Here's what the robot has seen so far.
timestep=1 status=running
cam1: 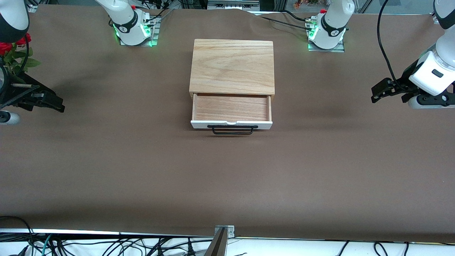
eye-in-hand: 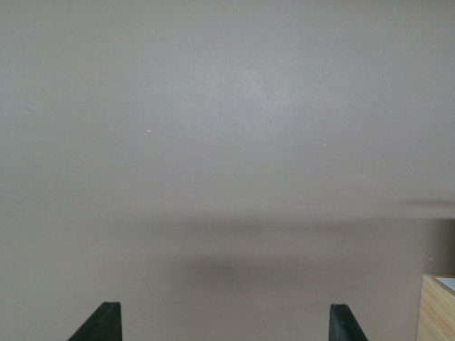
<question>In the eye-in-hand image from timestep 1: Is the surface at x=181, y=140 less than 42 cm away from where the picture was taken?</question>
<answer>no</answer>
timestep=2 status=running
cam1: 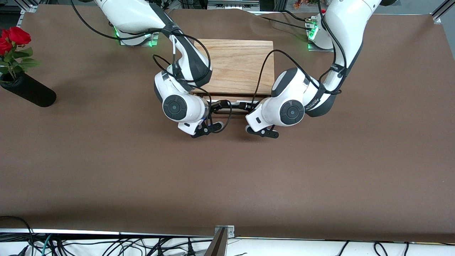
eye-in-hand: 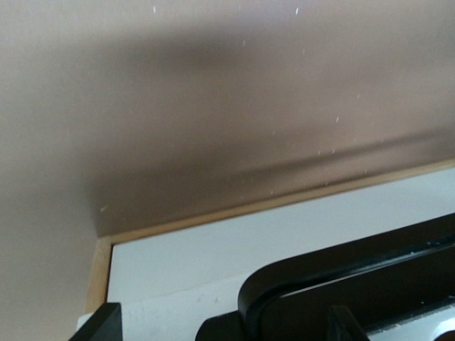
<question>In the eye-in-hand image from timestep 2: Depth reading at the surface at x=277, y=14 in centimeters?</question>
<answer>The distance from the camera to the surface at x=277, y=14 is 24 cm.</answer>
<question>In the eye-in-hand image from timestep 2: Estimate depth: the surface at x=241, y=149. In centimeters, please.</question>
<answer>Seen from the camera, the surface at x=241, y=149 lies at a depth of 28 cm.</answer>
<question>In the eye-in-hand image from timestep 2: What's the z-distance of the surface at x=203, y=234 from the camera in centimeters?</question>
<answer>By my estimate, the surface at x=203, y=234 is 29 cm from the camera.</answer>
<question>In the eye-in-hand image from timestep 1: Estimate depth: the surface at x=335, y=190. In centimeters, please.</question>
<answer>The surface at x=335, y=190 appears at a camera distance of 55 cm.</answer>
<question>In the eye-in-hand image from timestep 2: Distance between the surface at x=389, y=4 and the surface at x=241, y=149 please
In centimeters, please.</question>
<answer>Measured point to point, the surface at x=389, y=4 and the surface at x=241, y=149 are 15 cm apart.</answer>
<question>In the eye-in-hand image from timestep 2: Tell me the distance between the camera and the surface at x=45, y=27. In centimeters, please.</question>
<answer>The surface at x=45, y=27 has a depth from the camera of 21 cm.</answer>
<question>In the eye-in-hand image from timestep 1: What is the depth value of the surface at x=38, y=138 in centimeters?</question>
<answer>The camera depth at the surface at x=38, y=138 is 57 cm.</answer>
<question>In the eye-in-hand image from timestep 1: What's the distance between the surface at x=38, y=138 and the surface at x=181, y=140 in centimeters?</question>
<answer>The vector from the surface at x=38, y=138 to the surface at x=181, y=140 has a length of 23 cm.</answer>
